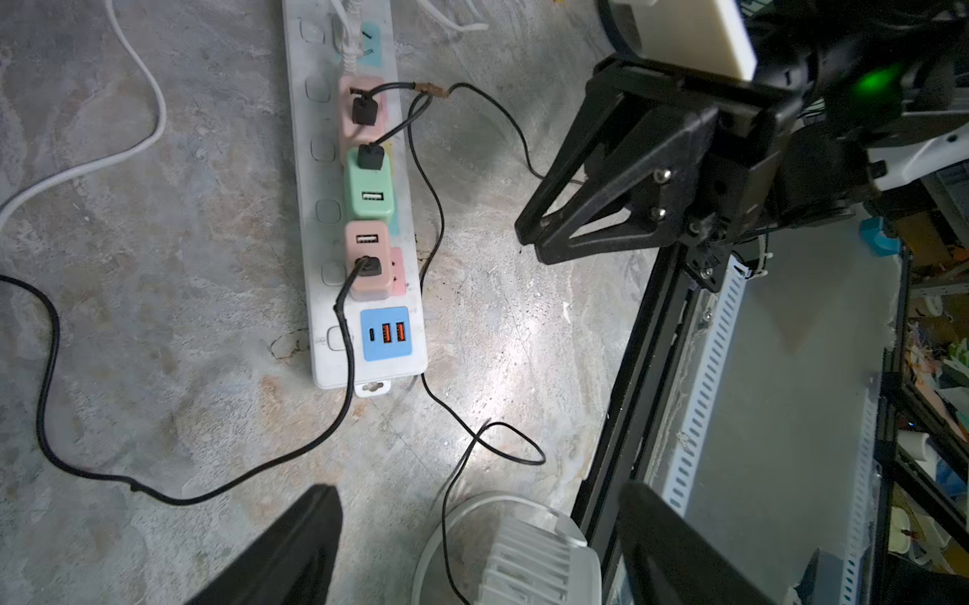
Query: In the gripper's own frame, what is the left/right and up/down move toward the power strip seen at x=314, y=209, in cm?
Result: 11.2 cm to the left, 3.8 cm up
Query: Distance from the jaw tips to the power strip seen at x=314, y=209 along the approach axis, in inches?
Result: 6.7 in
